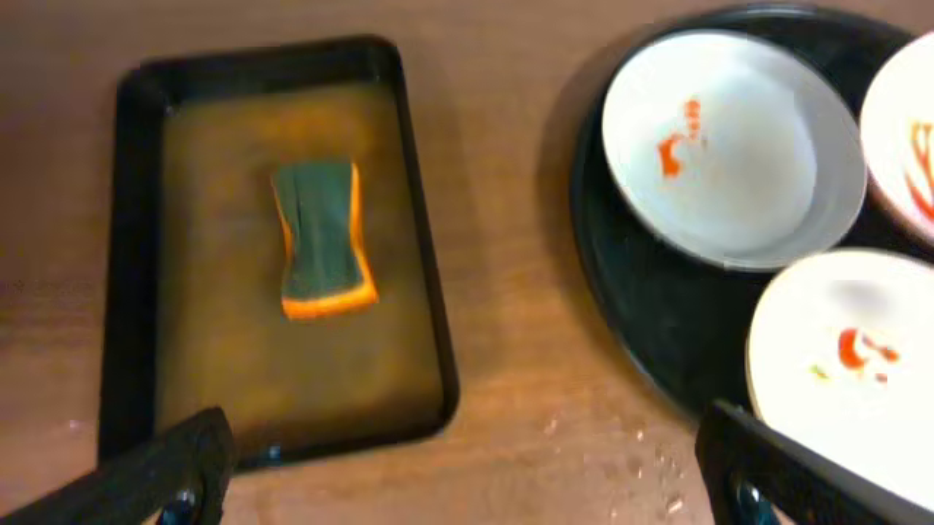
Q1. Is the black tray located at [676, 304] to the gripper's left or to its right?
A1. The side of the gripper that the black tray located at [676, 304] is on is the right.

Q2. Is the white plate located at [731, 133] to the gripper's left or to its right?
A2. The side of the gripper that the white plate located at [731, 133] is on is the right.

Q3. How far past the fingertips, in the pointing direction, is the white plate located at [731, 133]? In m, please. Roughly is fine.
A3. The white plate located at [731, 133] lies ahead of the gripper tips, along the gripper axis, by 0.29 metres.

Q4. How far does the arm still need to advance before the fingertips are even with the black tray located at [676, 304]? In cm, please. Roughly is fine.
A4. The fingertips would come level with the black tray located at [676, 304] after a forward move of 20 centimetres.

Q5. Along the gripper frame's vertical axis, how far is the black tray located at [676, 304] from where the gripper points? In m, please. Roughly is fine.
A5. The up/down move of the end effector in its own frame that lines it up with the black tray located at [676, 304] is 0.09 metres down.

